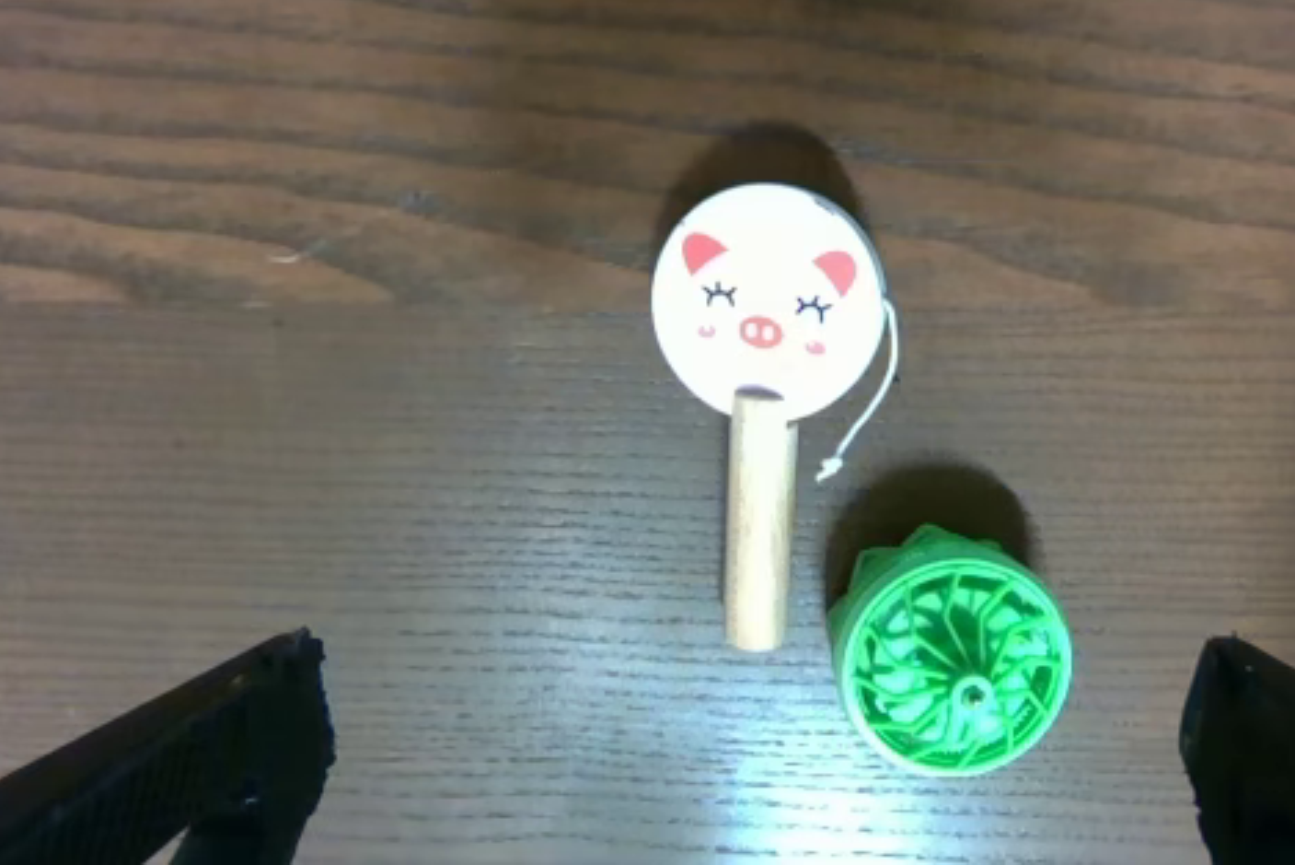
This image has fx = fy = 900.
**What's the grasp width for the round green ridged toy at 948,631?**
approximately 5.2 cm

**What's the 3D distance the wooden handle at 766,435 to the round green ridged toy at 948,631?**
approximately 5.7 cm

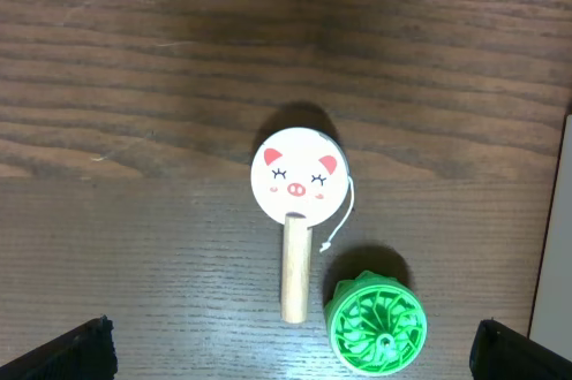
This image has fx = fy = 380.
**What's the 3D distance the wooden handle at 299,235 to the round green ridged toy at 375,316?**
approximately 5.6 cm

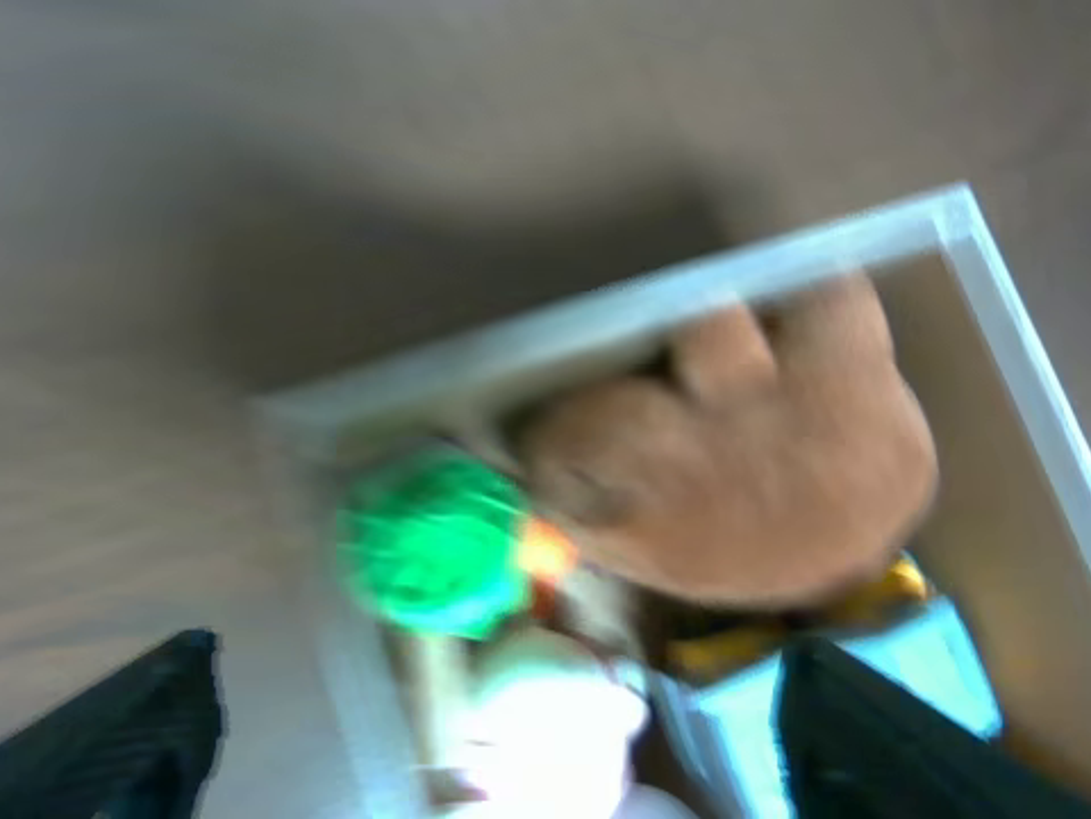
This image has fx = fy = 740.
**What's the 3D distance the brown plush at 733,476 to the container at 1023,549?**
approximately 9.2 cm

